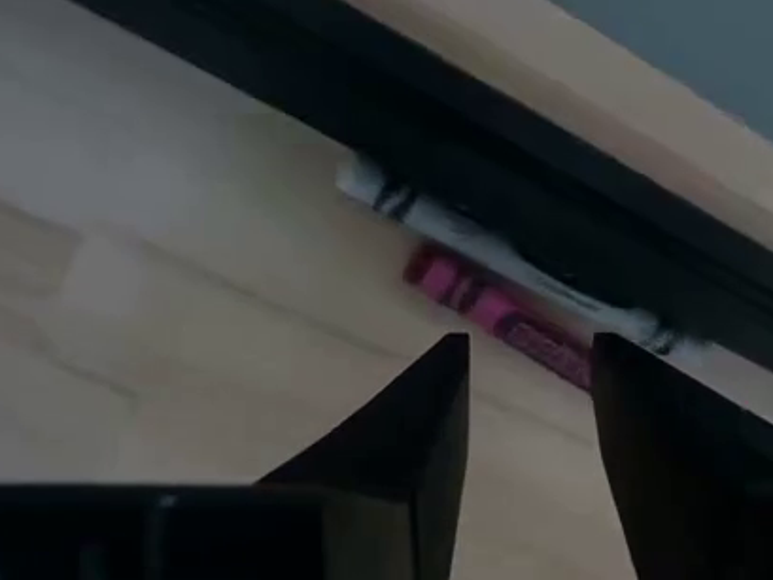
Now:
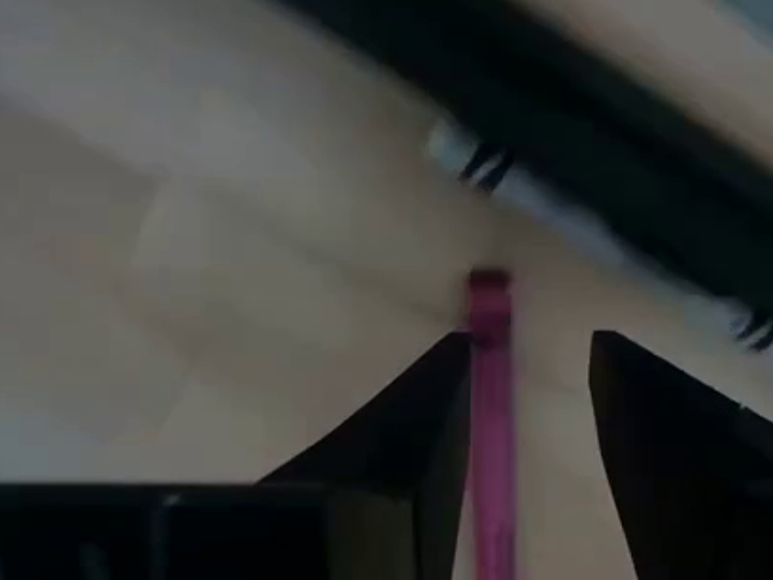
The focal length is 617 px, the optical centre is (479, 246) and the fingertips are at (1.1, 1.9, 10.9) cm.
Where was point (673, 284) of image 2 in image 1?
[580, 299]
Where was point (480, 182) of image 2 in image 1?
[390, 214]
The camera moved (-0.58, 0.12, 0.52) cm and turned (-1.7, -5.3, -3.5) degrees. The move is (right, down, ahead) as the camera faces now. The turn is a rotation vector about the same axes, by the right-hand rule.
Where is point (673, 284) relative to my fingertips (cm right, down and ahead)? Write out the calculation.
Match in image 1: (580, 299)
Lens distortion: small
With the camera's turn undone = (580, 299) rotated by (1.7, 5.3, 3.5) degrees = (636, 289)
Parallax in x = 636 − 673 = -37 px
Pixels from centre = 636 − 479 = 157 px
Depth = (focal length × move right − pixels from centre × move ahead) / parallax = (617 × (-0.58) − 157 × 0.52) / (-37) = (-357.86 − 81.64) / (-37) = -439.5 / (-37) = 11.9 cm
Right of the camera = (x − centre x) × depth / focal length = (673 − 479) × 11.9 / 617 = 3.7 cm
Down from the camera = (y − centre y) × depth / focal length = (284 − 246) × 11.9 / 617 = 0.7 cm
From the fingertips = (right, down, depth) − fingertips = (3.7, 0.7, 11.9) − (1.1, 1.9, 10.9) = (2.6, -1.2, 1.0) cm
Between the fingers? maybe
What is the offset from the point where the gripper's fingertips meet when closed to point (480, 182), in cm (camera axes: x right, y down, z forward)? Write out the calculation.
Match in image 1: (390, 214)
Lens distortion: small
With the camera's turn undone = (390, 214) rotated by (1.7, 5.3, 3.5) degrees = (450, 192)
Parallax in x = 450 − 480 = -30 px
Pixels from centre = 450 − 479 = -29 px
Depth = (focal length × move right − pixels from centre × move ahead) / parallax = (617 × (-0.58) − (-29) × 0.52) / (-30) = (-357.86 − (-15.08)) / (-30) = -342.78 / (-30) = 11.4 cm
Right of the camera = (x − centre x) × depth / focal length = (480 − 479) × 11.4 / 617 = 0.0 cm
Down from the camera = (y − centre y) × depth / focal length = (182 − 246) × 11.4 / 617 = -1.2 cm
From the fingertips = (right, down, depth) − fingertips = (0.0, -1.2, 11.4) − (1.1, 1.9, 10.9) = (-1.1, -3.1, 0.5) cm
Between the fingers? no
